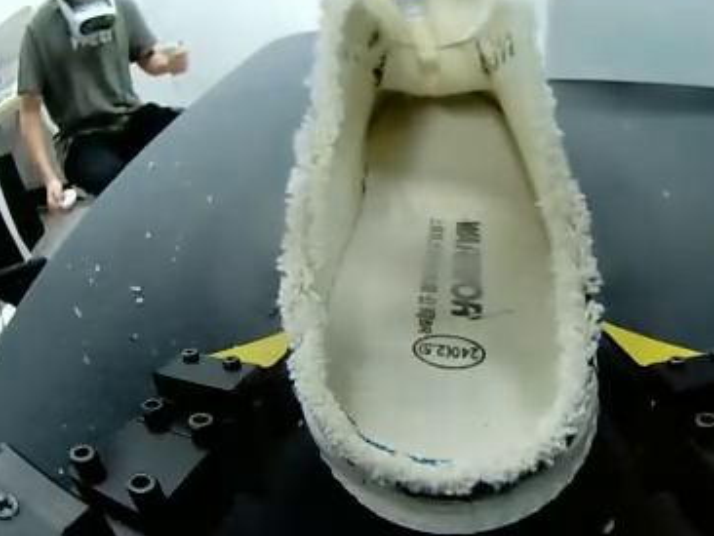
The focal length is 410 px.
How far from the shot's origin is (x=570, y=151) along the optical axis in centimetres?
21.6

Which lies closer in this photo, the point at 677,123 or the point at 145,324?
the point at 145,324

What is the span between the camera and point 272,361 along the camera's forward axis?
9.9 cm

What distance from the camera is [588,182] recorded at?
18.9 centimetres

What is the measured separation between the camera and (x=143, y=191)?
0.254 meters

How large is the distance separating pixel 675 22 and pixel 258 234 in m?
0.400

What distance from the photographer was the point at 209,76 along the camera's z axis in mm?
1507

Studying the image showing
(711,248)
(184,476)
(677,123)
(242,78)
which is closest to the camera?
(184,476)

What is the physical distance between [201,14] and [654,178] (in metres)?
1.660

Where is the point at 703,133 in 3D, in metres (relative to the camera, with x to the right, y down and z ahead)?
(0.249, -0.089, 0.209)

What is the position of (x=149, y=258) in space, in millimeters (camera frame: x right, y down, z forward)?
(-109, 0, 197)

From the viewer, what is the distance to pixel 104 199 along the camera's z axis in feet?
0.847

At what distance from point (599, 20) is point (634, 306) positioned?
29.7 centimetres

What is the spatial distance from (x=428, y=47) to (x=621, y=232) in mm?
124

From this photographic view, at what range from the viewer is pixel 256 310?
0.160 m

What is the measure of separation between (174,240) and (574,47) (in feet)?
1.163

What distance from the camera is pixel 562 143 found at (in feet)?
0.738

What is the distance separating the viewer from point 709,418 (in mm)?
55

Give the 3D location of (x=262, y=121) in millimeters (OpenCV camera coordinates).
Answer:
(-81, -114, 316)

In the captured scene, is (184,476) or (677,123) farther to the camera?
(677,123)

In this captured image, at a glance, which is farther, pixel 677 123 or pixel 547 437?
pixel 677 123

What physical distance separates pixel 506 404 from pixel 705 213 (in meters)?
0.167

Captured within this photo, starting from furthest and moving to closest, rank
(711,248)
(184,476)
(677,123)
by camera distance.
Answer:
(677,123) → (711,248) → (184,476)
